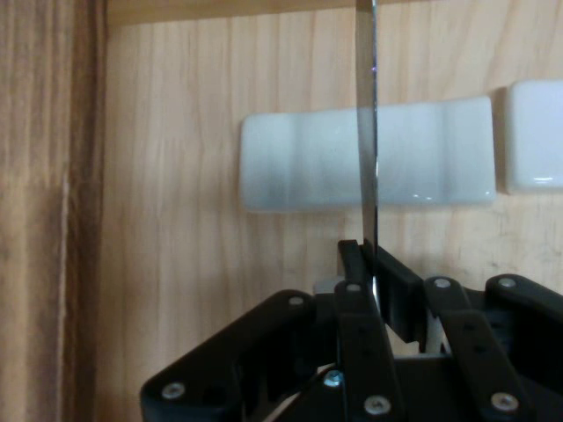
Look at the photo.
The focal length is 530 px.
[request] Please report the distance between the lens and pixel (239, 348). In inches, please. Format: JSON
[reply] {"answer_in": 4.8}
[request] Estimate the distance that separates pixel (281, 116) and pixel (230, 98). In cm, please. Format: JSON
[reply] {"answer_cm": 3.4}
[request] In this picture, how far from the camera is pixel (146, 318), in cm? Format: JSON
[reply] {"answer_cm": 25.5}
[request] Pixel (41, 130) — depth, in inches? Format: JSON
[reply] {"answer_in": 5.9}
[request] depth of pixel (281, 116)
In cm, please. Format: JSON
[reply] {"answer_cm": 22.9}
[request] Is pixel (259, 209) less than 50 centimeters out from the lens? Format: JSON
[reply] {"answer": true}
